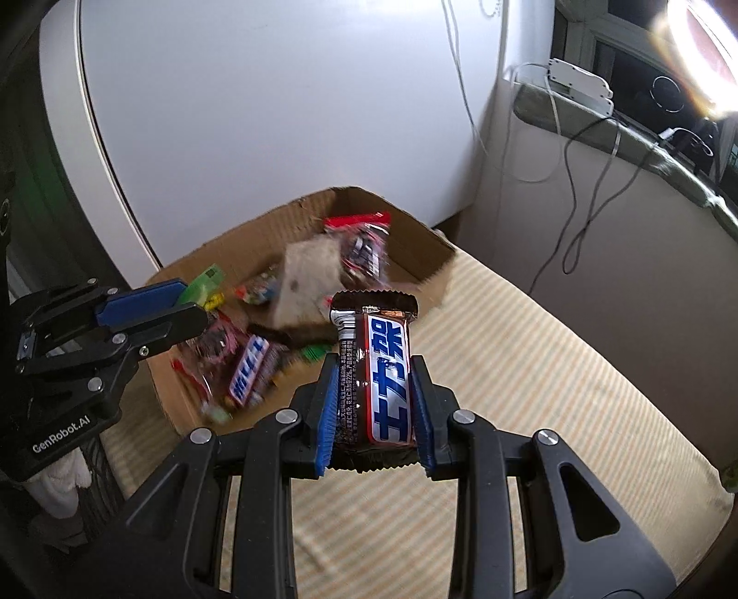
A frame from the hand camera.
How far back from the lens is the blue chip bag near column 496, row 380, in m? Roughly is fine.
I can't find the blue chip bag in this picture.

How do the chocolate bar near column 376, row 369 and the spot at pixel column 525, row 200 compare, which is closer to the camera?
the chocolate bar near column 376, row 369

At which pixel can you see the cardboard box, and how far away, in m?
column 194, row 267, 0.24m

